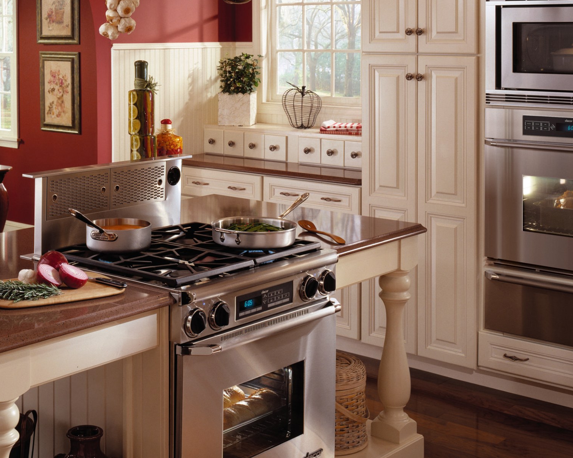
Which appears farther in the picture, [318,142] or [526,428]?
[318,142]

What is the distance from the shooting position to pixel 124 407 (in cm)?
255

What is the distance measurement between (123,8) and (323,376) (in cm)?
245

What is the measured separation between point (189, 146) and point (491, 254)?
88.2 inches

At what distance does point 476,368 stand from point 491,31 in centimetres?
153

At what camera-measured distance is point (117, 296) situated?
93.2 inches

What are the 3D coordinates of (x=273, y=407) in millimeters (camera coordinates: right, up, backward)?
(-39, -543, -2841)

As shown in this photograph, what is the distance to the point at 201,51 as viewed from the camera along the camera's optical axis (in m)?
5.66

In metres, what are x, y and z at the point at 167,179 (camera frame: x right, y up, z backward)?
(-0.41, 0.17, -3.16)

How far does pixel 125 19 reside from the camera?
4709 mm

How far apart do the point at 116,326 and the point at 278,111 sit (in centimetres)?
353

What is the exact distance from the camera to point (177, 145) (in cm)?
436

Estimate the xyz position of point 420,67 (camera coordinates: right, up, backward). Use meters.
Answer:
(0.61, 0.74, -4.17)

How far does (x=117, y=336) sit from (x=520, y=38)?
2.36m

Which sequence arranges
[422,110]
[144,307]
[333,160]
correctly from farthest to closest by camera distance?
1. [333,160]
2. [422,110]
3. [144,307]

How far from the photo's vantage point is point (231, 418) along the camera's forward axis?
106 inches

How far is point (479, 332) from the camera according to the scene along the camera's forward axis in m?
4.18

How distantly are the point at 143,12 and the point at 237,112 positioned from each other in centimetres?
80

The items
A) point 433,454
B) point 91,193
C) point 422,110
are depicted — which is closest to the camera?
point 91,193

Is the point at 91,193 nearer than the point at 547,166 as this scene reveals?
Yes

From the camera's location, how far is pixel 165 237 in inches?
118

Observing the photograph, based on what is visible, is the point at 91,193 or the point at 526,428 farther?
the point at 526,428

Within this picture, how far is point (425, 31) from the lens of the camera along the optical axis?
4.14 meters
